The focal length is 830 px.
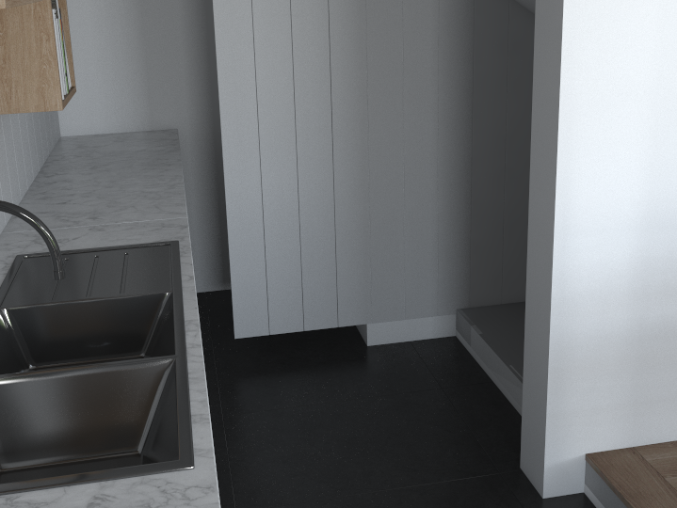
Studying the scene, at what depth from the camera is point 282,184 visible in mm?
3453

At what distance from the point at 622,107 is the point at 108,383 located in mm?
1570

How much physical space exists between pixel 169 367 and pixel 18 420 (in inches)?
11.9

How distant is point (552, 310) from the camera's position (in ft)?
8.19

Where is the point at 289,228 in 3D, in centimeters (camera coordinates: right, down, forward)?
(-21, -11, 352)

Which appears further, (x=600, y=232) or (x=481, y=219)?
(x=481, y=219)

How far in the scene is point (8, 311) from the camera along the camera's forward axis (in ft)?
6.51

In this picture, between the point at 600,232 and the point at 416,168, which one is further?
the point at 416,168

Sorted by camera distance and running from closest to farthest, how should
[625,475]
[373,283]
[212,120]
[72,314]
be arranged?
[72,314] < [625,475] < [373,283] < [212,120]

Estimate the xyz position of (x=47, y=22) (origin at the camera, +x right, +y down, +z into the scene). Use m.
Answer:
(-0.80, -0.64, 2.23)

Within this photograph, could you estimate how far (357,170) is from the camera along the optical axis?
3499mm

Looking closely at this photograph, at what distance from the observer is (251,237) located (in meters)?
3.50

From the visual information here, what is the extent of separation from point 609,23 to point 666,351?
1040 millimetres

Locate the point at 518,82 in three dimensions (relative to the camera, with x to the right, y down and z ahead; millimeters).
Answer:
(766, -733, 3520)

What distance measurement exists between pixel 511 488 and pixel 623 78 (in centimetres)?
134

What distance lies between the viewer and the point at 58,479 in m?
1.31

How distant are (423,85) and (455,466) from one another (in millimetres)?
1525

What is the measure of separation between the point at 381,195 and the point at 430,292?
52 centimetres

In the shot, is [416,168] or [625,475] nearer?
[625,475]

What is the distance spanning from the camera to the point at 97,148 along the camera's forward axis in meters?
3.74

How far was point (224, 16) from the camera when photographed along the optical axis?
319 cm

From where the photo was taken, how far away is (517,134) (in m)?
3.60

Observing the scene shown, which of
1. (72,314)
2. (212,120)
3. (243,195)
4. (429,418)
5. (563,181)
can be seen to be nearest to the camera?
(72,314)
